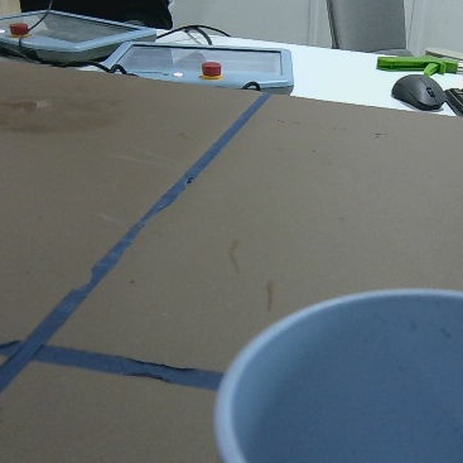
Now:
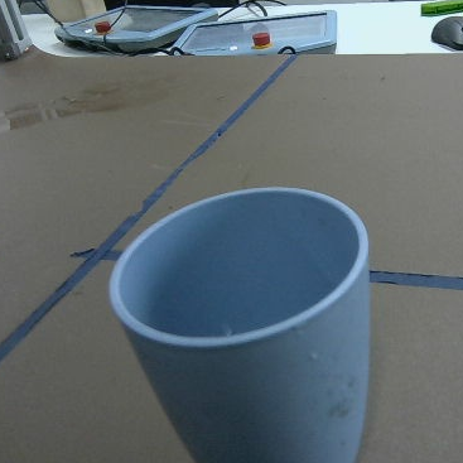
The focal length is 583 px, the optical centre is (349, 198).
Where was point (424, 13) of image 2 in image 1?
[380, 66]
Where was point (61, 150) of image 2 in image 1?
out of view
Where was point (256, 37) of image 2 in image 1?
[207, 66]
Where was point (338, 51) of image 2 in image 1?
[294, 93]
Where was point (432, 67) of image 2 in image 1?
[430, 128]
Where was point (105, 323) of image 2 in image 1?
out of view
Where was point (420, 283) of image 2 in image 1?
out of view
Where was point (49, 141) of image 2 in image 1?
out of view
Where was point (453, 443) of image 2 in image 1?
out of view
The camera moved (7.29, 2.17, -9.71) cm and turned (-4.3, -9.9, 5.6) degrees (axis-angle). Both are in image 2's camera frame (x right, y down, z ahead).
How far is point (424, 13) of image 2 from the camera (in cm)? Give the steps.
Match in image 1: (380, 66)
Lens distortion: small
Corrected for the turn = (380, 66) rotated by (4.3, 9.9, -5.6) degrees = (469, 8)
Parallax in x = 469 − 424 = 45 px
Pixels from centre = 469 − 349 = 120 px
Depth = (focal length × move right − pixels from centre × move ahead) / parallax = (583 × 7.29 − 120 × (-9.71)) / 45 = (4250.07 − (-1165.2)) / 45 = 5415.27 / 45 = 120.3 cm
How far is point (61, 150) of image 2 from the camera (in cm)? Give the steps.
Match in image 1: out of view, so can't triangulate
Depth ≈ 52.3 cm
